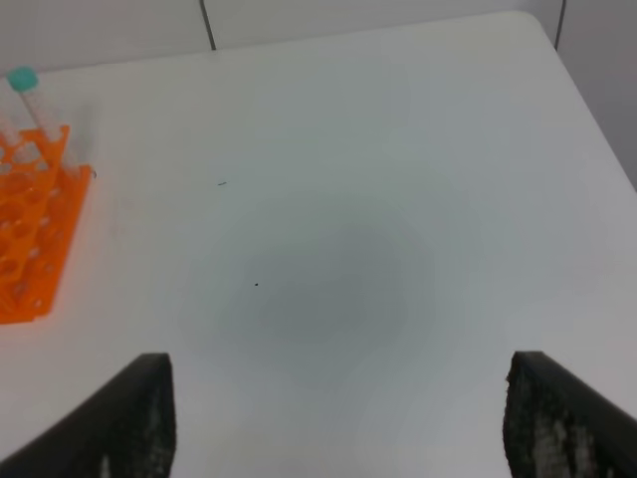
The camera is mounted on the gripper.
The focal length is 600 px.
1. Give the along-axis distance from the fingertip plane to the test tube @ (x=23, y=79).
15.0 inches
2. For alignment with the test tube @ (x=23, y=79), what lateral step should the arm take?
9.0 inches to the left
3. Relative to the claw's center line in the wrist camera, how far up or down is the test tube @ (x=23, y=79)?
0.5 inches up
